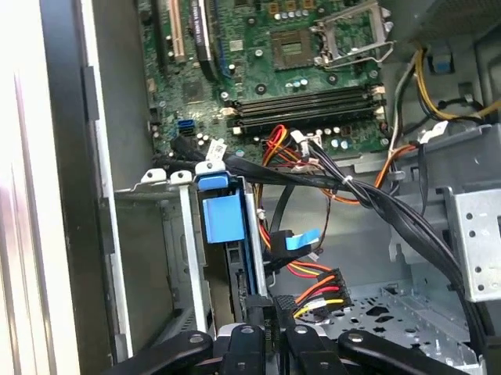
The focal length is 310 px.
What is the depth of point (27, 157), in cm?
35.2
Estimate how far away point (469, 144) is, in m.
0.202
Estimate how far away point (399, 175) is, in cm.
28.6
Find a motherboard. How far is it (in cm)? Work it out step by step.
Position in the image: (237, 68)
Edges: (146, 80), (380, 80)
Apparent span = 380 − 146 = 234 px
Actual span ≈ 24.4 cm
Distance from the camera = focal length × actual span ÷ apparent span = 310 × 24.4 ÷ 234 = 32.3 cm
